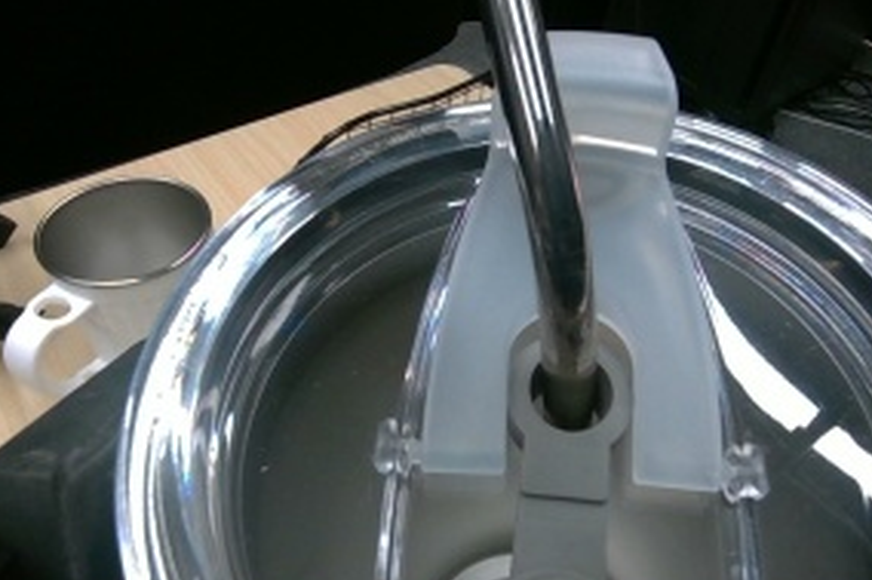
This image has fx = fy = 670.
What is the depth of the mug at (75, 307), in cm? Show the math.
Real size ≈ 12.6 cm
Endpoints: (30, 381), (154, 180)
Size in pixels = √((154 - 30)² + (381 - 180)²) = 236 px
Distance = focal length × real size / size in pixels = 670 × 12.6 / 236 = 35.8 cm
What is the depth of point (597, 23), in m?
1.685
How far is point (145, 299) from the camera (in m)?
0.336
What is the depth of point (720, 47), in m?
1.625
